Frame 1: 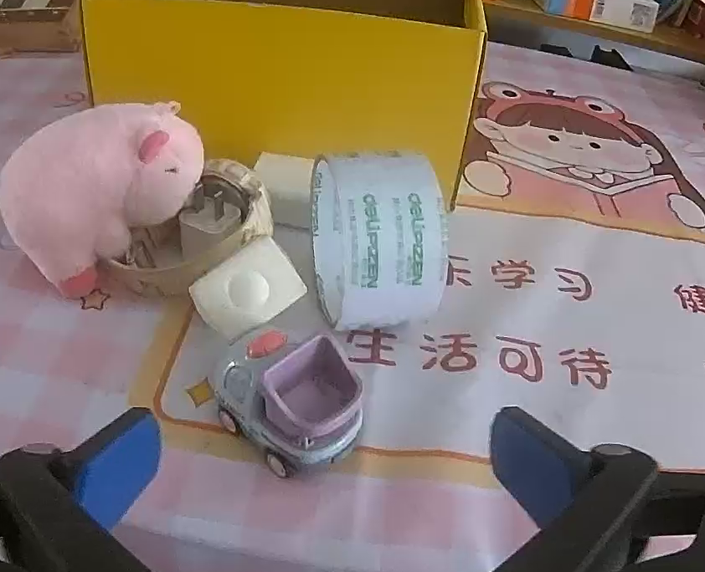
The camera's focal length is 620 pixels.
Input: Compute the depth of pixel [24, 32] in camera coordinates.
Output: 0.522 meters.
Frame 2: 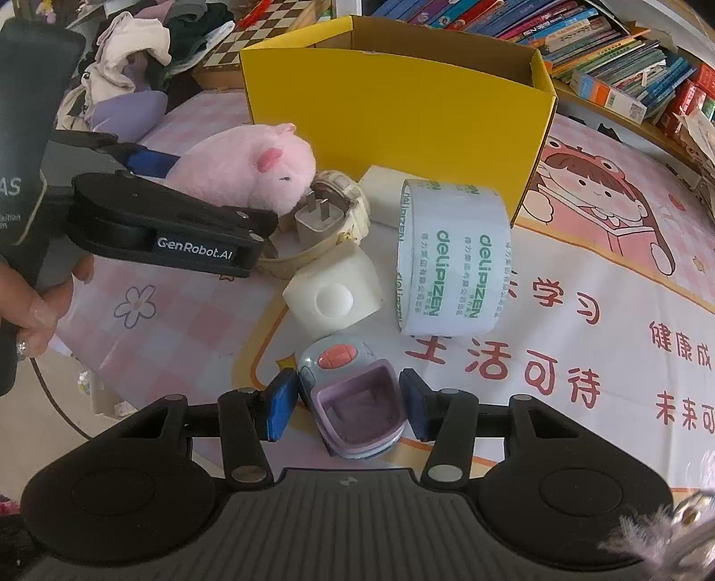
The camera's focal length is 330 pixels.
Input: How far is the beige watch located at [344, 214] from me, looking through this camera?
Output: 0.211 meters.
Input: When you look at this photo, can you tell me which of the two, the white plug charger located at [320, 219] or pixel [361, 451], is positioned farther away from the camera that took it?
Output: The white plug charger located at [320, 219].
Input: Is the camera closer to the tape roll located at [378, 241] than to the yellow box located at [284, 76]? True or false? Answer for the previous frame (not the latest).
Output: True.
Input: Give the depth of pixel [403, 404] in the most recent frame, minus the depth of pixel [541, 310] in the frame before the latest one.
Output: -0.206 meters.
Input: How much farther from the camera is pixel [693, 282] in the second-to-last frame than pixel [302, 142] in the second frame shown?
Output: 0.170 meters.
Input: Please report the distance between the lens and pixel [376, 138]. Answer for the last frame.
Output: 0.230 meters.
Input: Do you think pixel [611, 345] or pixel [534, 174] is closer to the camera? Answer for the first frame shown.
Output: Pixel [611, 345].
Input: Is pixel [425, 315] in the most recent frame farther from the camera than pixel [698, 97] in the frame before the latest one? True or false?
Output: False.
